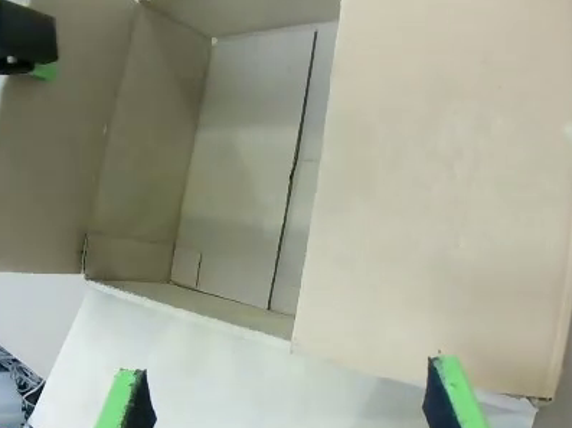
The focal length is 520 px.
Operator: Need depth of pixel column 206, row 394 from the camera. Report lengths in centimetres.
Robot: Approximately 30.2 centimetres
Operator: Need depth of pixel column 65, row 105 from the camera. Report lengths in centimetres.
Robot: Approximately 36.3 centimetres
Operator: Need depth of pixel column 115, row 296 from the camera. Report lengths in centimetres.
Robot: Approximately 38.1 centimetres
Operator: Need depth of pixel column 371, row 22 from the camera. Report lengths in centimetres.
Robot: Approximately 23.9 centimetres
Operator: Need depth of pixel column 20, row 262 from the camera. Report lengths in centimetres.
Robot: Approximately 34.5 centimetres
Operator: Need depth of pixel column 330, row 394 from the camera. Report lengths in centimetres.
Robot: Approximately 26.3 centimetres
